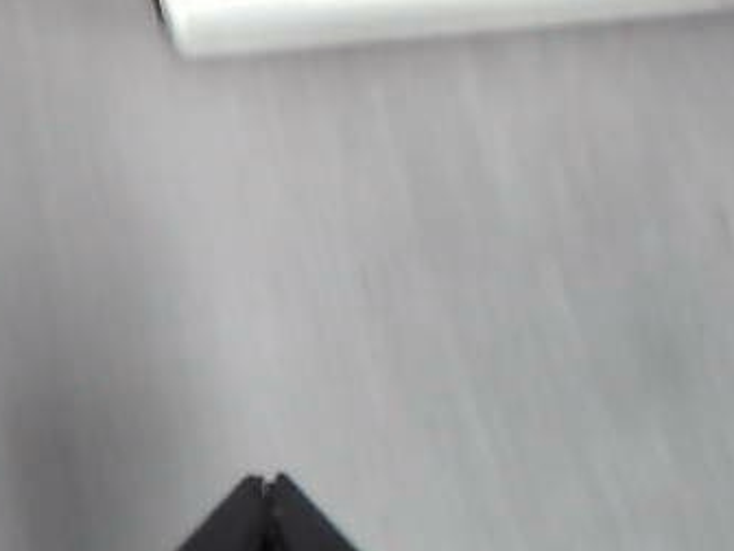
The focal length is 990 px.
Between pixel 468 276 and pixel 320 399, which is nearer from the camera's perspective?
pixel 320 399

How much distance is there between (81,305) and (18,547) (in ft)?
0.357

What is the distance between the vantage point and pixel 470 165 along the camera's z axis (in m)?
0.511

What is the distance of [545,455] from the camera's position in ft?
1.449

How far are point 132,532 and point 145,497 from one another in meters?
0.015

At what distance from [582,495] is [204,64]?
0.277 metres

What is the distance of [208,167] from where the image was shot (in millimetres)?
477

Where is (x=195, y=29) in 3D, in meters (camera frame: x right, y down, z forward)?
(-0.084, -0.121, 0.487)

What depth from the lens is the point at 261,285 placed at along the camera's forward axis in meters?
0.453

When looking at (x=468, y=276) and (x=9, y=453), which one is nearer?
(x=9, y=453)

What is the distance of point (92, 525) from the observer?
38.2 centimetres

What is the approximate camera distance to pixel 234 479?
0.405 meters

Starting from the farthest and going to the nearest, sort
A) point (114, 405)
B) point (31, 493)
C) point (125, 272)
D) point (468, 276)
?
1. point (468, 276)
2. point (125, 272)
3. point (114, 405)
4. point (31, 493)

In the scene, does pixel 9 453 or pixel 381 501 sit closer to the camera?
pixel 9 453

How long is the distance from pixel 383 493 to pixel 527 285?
13.0cm

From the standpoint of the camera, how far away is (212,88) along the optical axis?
500 millimetres

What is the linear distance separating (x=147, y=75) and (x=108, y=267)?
112 mm

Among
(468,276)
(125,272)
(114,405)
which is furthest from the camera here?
(468,276)

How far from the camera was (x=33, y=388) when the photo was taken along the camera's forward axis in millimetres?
405

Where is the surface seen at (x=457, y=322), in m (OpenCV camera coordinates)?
(0.042, 0.022, 0.466)

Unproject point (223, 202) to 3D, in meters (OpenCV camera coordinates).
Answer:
(-0.068, -0.035, 0.470)

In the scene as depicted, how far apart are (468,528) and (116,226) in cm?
20.6

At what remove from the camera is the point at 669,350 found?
48.3cm
